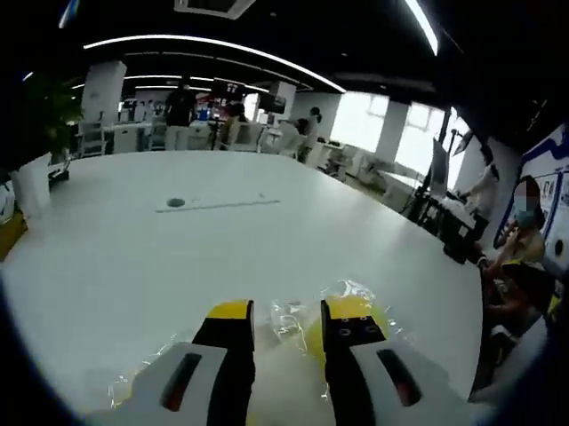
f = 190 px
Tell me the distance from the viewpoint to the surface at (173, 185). The depth is 42 cm.
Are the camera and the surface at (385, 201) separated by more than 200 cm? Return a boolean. True
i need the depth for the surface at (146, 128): About 207 cm.
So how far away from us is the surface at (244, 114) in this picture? I'd estimate 225 cm.
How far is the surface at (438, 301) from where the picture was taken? About 23 cm from the camera.
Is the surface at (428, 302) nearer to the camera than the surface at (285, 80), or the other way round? Going with the surface at (428, 302).
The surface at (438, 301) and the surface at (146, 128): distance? Around 340 cm.
